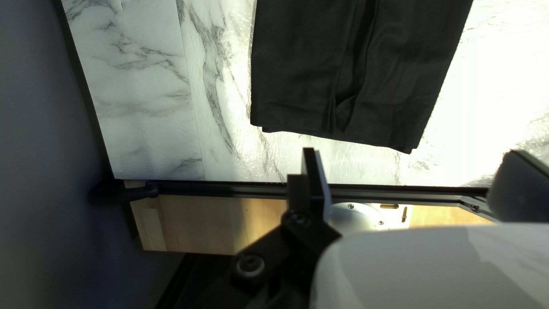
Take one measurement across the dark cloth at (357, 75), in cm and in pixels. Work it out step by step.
Real size ≈ 23.7 cm
Edges: (251, 74), (444, 76)
Size in the image = √((444 − 251)² + (76 − 74)²) = 193 px
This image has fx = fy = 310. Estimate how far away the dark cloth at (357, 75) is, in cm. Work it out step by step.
Distance = focal length × real size ÷ size in the image = 310 × 23.7 ÷ 193 = 38.1 cm
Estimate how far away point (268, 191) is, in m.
0.48
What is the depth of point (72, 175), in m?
0.47
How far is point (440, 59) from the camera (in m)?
0.37
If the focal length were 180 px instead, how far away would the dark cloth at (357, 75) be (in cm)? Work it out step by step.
Distance = focal length × real size ÷ size in the image = 180 × 23.7 ÷ 193 = 22.1 cm
